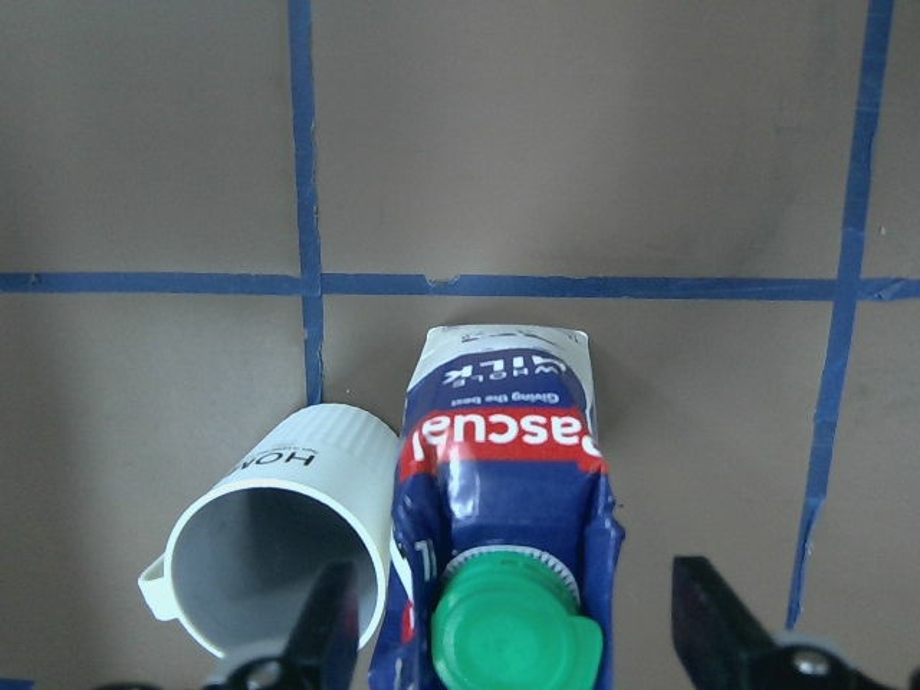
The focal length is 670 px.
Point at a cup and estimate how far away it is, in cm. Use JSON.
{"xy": [308, 511], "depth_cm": 33.9}
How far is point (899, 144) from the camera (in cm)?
28.3
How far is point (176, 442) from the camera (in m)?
0.342
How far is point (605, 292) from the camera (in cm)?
30.7
